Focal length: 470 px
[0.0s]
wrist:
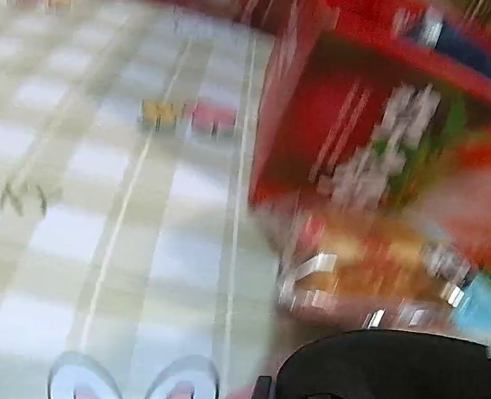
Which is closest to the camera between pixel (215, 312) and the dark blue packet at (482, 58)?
Pixel (215, 312)

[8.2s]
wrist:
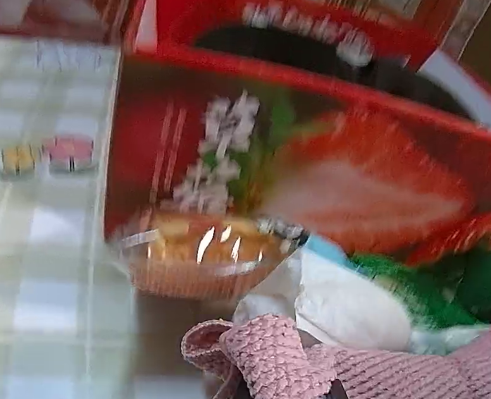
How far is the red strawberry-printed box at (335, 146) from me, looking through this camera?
Approximately 261 millimeters

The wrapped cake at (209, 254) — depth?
Approximately 216 millimeters

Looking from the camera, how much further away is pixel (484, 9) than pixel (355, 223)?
Approximately 336 millimeters

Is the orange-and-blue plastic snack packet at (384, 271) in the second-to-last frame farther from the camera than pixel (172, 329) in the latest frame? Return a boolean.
False

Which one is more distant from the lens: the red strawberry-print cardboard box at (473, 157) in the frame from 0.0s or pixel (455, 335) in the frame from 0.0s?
The red strawberry-print cardboard box at (473, 157) in the frame from 0.0s

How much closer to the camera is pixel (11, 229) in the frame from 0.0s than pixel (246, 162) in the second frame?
38 millimeters

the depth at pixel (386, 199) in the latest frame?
Approximately 292 millimeters

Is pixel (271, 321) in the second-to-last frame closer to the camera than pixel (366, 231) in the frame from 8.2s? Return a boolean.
True

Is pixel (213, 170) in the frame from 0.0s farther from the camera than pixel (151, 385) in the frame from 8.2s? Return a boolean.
True

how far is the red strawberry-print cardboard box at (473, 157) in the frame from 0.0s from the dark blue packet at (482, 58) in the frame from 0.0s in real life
Approximately 90 millimeters

